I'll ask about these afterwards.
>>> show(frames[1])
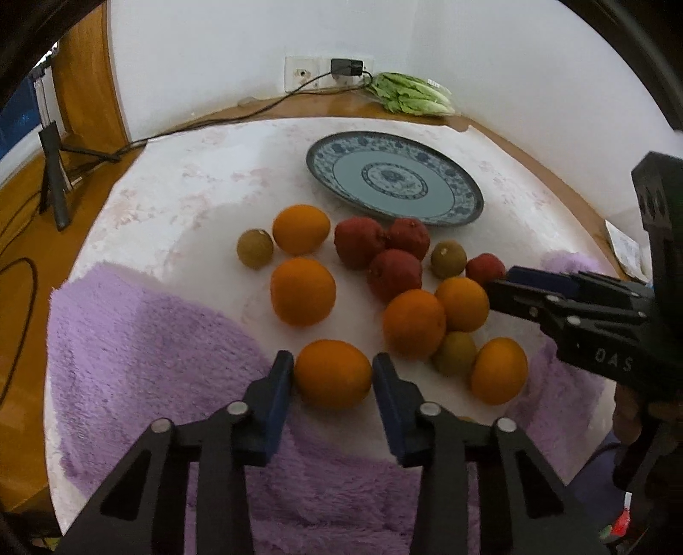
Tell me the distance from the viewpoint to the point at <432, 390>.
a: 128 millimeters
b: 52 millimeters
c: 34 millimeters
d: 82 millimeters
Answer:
a
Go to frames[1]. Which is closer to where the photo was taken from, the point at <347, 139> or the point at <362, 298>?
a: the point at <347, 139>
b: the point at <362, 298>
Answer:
b
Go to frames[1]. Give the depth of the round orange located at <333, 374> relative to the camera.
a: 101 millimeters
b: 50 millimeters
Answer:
a
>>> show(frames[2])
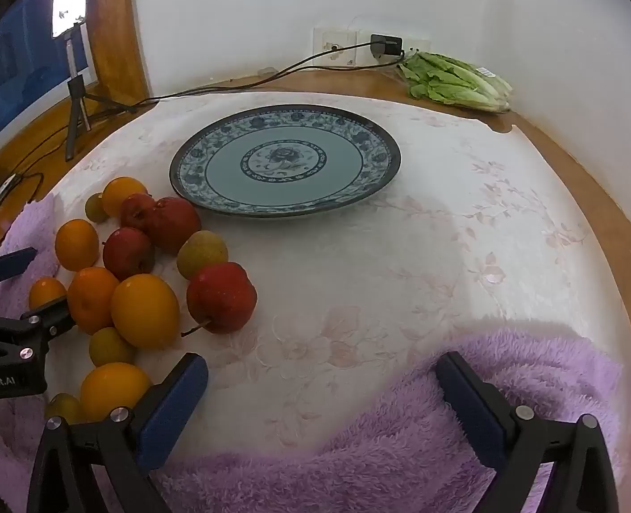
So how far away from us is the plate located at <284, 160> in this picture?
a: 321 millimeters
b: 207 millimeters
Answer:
b
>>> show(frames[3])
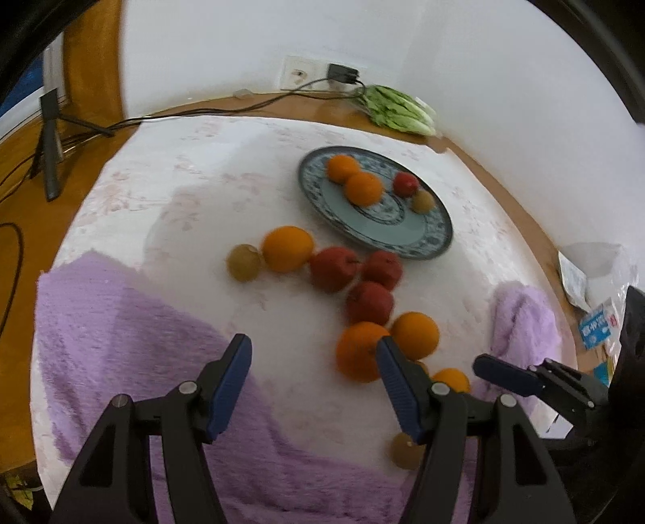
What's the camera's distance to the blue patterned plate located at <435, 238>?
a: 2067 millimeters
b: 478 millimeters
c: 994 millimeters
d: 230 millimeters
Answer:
d
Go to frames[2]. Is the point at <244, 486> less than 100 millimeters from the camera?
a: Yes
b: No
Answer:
a
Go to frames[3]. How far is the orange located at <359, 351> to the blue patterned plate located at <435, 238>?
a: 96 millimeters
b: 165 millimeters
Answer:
b
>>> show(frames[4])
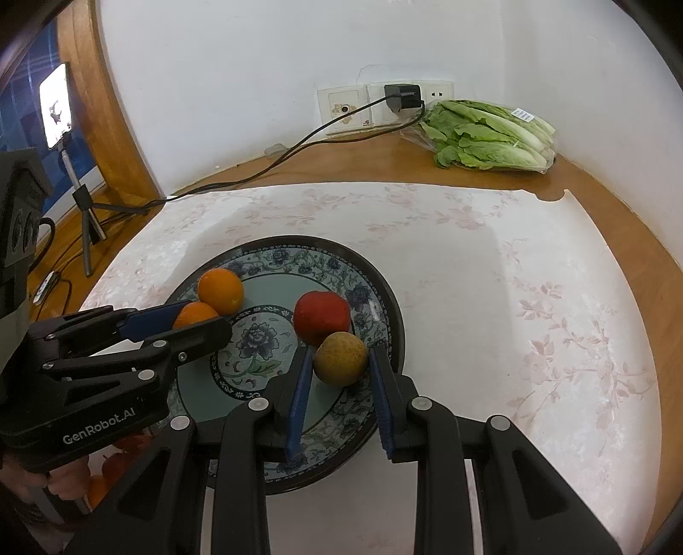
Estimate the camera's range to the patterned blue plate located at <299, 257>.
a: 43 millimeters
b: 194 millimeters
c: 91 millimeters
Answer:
b
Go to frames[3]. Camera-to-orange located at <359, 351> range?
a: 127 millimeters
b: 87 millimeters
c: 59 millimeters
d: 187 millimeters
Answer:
a
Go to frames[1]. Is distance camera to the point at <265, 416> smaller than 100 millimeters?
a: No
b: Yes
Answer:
b
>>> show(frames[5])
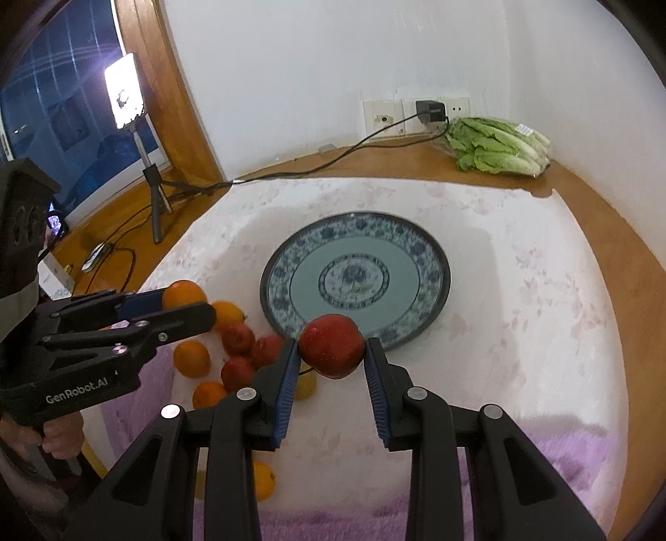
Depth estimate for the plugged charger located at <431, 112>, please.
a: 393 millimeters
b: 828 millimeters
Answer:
a
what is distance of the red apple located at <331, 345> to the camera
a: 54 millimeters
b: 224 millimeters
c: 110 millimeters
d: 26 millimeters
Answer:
c
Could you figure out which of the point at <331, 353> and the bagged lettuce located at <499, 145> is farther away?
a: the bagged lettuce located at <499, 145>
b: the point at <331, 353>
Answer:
a
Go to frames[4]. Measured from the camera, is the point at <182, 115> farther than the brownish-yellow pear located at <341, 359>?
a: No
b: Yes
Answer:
b
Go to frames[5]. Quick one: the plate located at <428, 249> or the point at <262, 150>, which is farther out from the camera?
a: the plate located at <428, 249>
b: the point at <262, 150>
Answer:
b
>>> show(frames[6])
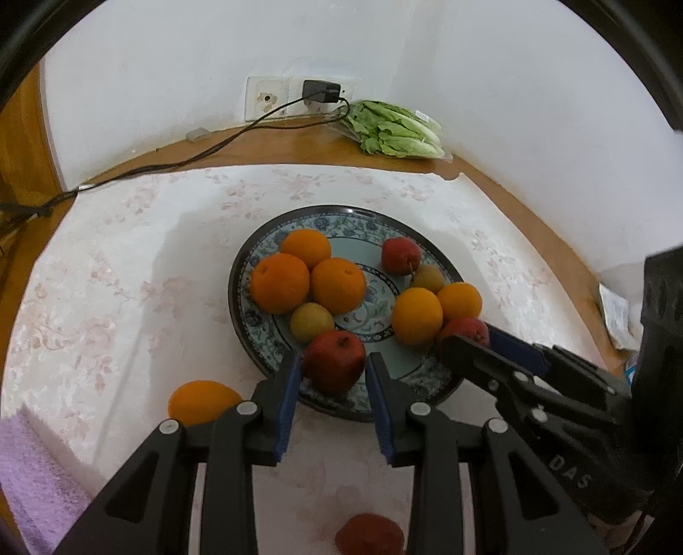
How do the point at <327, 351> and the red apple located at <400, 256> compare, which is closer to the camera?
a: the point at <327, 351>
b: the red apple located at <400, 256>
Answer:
a
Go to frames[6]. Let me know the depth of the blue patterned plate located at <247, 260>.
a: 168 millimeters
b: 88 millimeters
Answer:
a
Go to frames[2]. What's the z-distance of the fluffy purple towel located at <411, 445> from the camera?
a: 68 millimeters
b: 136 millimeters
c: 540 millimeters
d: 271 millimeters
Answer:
a
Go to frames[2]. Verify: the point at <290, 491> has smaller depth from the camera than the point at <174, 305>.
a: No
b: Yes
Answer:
b
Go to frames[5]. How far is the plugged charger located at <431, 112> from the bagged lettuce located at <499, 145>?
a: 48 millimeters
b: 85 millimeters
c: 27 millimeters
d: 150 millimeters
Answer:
d
